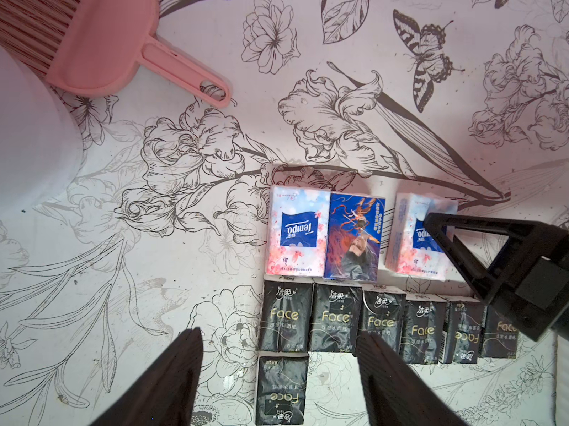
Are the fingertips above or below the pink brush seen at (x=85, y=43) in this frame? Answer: Below.
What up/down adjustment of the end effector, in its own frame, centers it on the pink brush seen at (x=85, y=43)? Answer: Up: 4.4 in.
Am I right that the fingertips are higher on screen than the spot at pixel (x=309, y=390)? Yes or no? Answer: Yes.
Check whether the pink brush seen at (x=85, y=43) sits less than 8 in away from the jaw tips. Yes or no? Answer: No.
